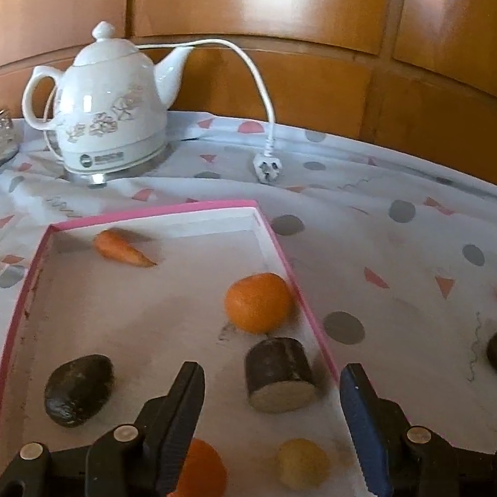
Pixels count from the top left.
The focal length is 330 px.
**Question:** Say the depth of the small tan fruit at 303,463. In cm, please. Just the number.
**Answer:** 13.5

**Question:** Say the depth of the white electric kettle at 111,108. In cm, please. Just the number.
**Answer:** 29.8

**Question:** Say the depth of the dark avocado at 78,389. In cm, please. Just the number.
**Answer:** 13.8

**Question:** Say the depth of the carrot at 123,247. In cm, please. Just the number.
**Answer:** 24.4

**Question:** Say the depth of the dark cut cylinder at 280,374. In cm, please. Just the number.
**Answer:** 15.5

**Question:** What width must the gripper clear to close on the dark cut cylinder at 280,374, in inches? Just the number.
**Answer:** 1.3

